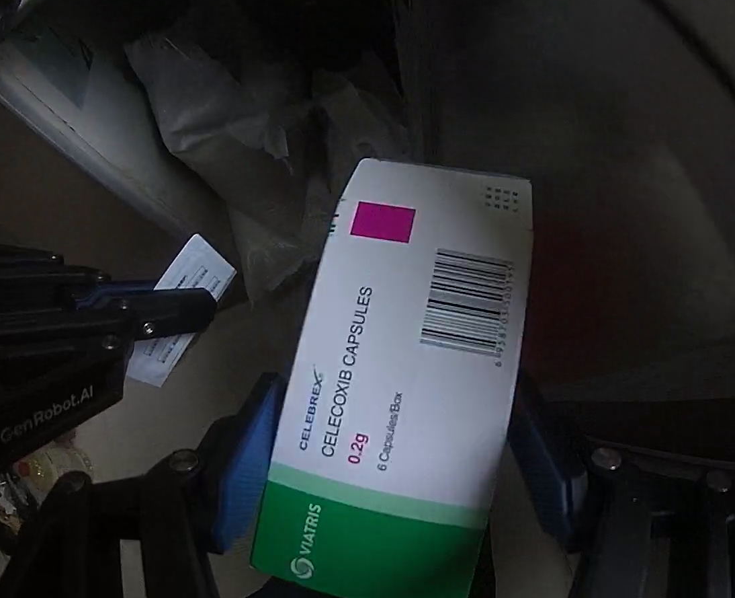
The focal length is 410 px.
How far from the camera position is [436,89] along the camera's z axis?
291 mm

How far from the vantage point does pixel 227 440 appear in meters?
0.09

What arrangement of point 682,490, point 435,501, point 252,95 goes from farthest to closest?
point 252,95 → point 435,501 → point 682,490

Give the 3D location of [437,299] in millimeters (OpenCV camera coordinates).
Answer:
(18, 0, 107)

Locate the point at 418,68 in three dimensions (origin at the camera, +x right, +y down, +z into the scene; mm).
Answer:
(40, -189, 299)

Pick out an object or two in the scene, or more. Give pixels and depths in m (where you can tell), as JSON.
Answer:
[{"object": "leaflet", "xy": [194, 274]}, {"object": "medicine box", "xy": [412, 371], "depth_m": 0.102}]

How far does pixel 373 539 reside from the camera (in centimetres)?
8.7

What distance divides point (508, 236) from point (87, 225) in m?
0.43

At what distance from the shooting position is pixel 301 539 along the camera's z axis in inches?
3.50

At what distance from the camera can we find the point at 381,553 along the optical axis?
0.280 ft

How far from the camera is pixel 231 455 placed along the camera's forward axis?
8.3 cm

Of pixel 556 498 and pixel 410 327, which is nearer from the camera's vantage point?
pixel 556 498

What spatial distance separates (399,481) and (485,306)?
0.05 metres

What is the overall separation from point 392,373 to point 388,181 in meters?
0.06

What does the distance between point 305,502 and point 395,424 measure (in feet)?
0.10

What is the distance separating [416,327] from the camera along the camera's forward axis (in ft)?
0.35

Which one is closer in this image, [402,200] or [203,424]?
[402,200]

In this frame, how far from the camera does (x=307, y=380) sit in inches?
4.06
